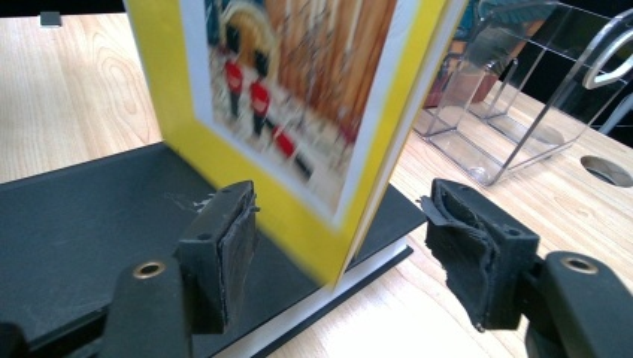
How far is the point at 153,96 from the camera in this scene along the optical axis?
0.204m

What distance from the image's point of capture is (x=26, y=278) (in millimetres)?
140

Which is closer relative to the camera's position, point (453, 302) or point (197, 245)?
point (197, 245)

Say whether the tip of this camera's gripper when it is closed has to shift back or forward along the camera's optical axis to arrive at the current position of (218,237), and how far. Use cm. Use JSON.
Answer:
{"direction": "back", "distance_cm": 4.3}

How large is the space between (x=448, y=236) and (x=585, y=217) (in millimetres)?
279

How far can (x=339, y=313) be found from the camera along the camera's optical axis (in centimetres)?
18.7

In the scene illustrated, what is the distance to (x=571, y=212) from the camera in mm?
281

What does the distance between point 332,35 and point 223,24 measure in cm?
5.7

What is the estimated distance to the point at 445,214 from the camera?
0.091m

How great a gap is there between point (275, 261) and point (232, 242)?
3.64 inches

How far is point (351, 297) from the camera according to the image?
0.642ft

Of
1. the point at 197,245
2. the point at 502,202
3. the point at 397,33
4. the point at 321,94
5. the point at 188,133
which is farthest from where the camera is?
the point at 502,202

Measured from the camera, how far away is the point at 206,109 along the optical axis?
171 mm

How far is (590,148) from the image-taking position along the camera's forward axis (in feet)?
1.207

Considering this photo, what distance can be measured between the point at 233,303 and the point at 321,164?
0.226 ft

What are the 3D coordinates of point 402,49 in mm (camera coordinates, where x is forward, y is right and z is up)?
(93, 25, 37)

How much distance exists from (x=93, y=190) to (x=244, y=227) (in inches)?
5.58

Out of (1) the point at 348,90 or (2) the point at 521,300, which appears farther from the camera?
(1) the point at 348,90

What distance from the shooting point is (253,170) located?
165mm

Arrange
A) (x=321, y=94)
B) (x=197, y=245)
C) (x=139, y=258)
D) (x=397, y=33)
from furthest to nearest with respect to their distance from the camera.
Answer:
(x=139, y=258) → (x=321, y=94) → (x=397, y=33) → (x=197, y=245)

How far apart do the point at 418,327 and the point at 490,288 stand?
133 mm

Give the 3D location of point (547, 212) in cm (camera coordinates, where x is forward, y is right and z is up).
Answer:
(27.6, 19.8, -2.9)

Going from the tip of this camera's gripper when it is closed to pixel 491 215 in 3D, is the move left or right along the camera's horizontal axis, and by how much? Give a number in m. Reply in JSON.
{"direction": "right", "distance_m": 0.033}

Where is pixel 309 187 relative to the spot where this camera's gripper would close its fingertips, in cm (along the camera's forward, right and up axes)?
(3.0, -1.1, 0.3)

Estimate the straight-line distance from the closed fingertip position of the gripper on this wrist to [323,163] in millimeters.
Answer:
24

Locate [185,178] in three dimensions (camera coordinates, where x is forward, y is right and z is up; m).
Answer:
(0.196, -0.079, 0.000)
